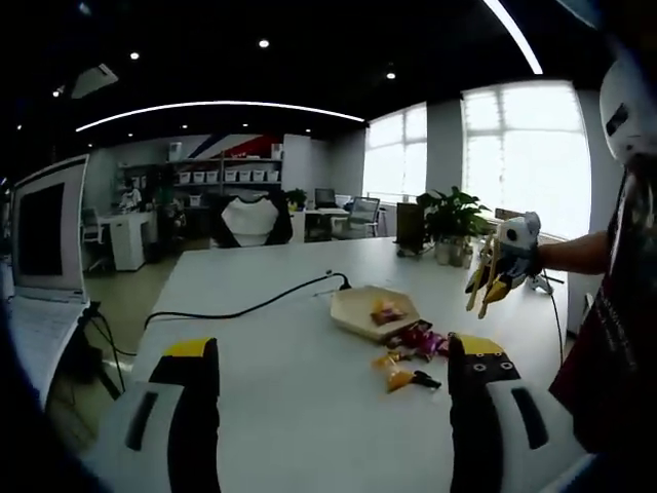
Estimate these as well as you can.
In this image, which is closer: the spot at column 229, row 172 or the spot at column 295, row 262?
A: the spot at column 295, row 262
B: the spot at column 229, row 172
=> A: the spot at column 295, row 262
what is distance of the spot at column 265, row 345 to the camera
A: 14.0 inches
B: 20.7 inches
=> A: 14.0 inches
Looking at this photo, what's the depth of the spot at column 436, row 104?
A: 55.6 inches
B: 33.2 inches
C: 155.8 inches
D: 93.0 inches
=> D: 93.0 inches
